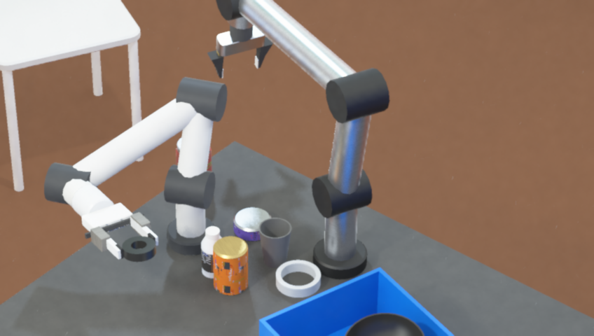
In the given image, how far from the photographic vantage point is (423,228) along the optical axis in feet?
17.684

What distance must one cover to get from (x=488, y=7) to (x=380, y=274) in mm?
2681

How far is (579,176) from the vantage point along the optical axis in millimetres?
5599

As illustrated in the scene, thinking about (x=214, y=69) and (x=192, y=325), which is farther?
(x=214, y=69)

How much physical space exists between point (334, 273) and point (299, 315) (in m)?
0.245

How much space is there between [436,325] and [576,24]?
9.103 ft

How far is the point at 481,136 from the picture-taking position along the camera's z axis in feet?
18.885

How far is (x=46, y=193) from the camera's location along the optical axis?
12.892 feet

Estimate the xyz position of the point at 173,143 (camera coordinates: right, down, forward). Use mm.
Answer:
(-382, -77, 5716)

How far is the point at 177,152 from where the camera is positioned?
13.691 feet

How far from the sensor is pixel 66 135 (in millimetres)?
5743

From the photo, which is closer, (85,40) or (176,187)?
(176,187)

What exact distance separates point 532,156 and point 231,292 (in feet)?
6.419

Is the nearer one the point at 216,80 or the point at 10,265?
the point at 10,265

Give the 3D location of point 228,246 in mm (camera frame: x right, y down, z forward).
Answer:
(-146, 166, 3918)

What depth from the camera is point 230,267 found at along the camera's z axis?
3.905 m

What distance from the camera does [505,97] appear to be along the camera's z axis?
19.450 feet
